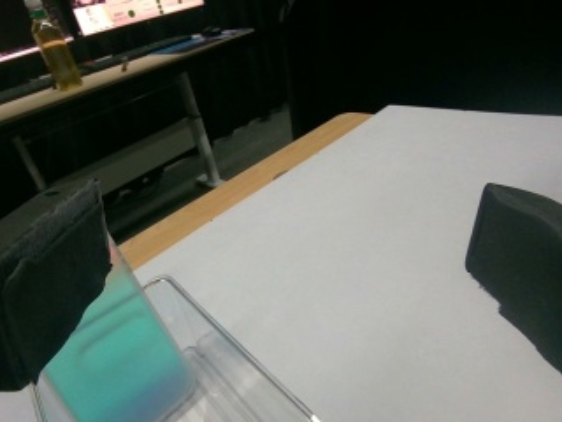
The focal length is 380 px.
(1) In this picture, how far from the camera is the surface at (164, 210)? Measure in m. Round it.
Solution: 1.89 m
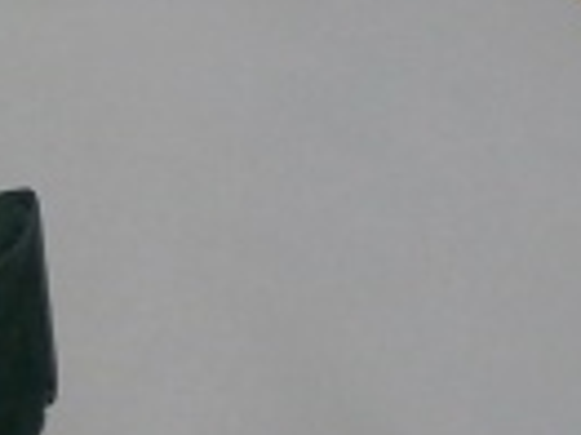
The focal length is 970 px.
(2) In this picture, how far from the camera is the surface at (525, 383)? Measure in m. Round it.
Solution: 0.25 m
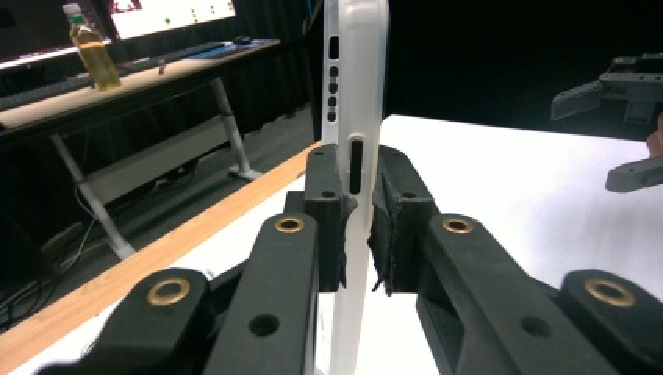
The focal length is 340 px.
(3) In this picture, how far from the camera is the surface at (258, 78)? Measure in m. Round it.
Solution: 2.44 m
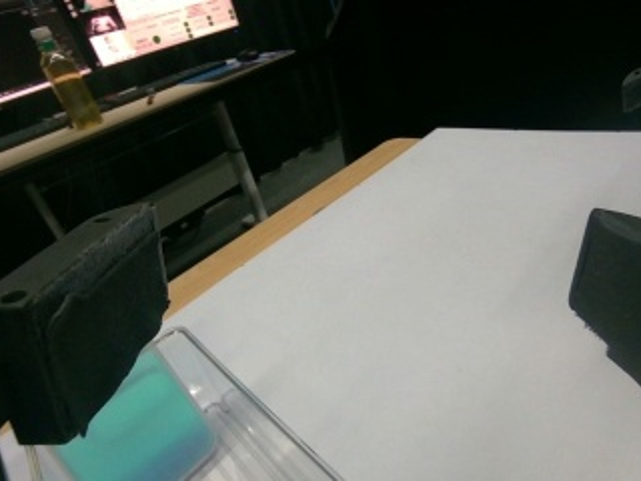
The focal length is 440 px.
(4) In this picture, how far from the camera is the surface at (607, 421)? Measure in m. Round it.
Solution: 0.23 m
